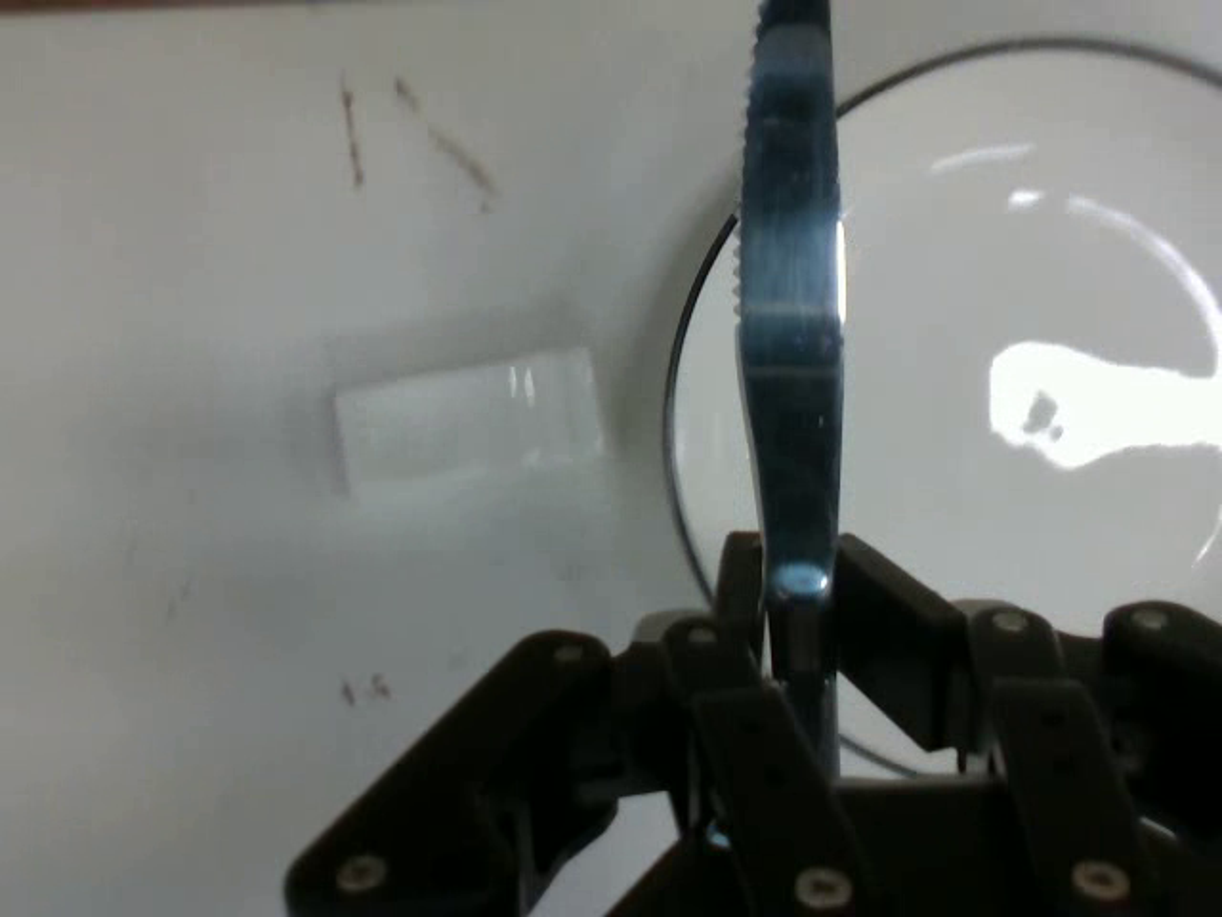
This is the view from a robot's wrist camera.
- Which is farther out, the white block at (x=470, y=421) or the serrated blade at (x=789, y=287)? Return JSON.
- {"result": "white block"}
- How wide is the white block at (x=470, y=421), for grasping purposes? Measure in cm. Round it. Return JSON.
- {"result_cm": 3}
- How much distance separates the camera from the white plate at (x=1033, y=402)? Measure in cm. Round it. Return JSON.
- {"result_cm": 31}
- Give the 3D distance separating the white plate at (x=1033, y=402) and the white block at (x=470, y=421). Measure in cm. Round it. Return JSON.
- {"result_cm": 15}
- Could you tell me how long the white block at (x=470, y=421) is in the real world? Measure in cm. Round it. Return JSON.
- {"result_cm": 7}
